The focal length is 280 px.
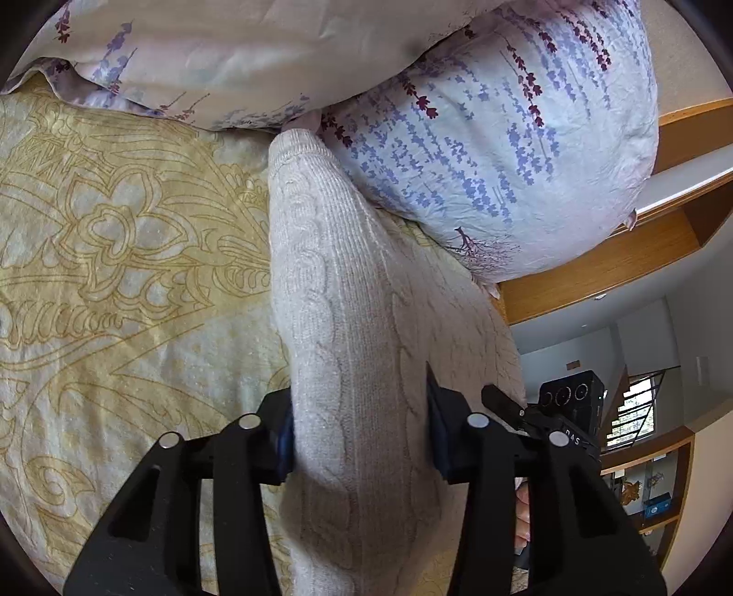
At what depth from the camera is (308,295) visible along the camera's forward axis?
93 mm

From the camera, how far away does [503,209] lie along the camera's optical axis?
0.766 ft

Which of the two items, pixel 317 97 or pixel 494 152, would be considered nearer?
pixel 317 97

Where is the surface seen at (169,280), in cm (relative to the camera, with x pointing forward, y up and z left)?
(9.7, 0.8, 8.2)

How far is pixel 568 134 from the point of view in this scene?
15.7 cm

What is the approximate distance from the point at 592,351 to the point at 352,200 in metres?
5.243

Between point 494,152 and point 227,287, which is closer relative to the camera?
point 227,287

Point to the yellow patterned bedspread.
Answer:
(115, 275)

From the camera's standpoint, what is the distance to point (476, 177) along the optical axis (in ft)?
0.683

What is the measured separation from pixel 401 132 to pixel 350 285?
0.484ft

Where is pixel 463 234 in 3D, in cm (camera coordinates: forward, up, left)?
(27.6, 6.8, -10.3)

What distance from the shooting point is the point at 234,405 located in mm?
104

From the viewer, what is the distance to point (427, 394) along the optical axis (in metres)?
0.095

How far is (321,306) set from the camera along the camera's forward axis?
0.090m

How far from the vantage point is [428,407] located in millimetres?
92

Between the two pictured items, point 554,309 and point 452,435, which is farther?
point 554,309

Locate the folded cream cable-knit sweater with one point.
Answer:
[348,321]

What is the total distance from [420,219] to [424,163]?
6.3 centimetres

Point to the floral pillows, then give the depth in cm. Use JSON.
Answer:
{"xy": [504, 138], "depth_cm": 17.1}
